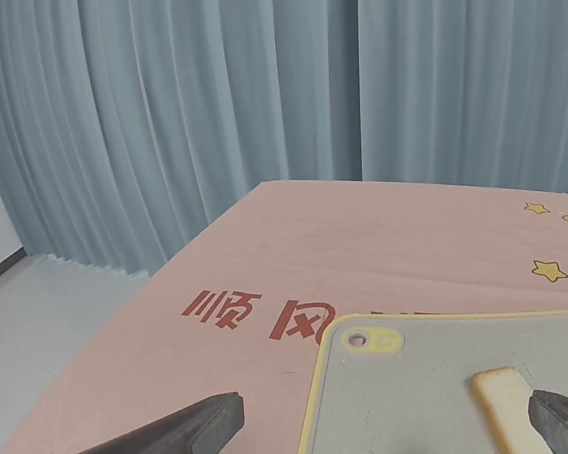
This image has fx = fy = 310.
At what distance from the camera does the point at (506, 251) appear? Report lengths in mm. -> 267 mm
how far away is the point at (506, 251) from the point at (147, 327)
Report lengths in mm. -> 363 mm
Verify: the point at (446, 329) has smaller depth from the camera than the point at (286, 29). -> yes
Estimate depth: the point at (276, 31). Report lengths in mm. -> 896 mm
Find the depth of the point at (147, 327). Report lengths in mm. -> 276 mm
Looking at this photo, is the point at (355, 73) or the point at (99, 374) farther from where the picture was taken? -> the point at (355, 73)
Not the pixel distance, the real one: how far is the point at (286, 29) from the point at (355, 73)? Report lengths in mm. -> 255 mm
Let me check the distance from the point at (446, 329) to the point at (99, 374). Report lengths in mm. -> 282 mm
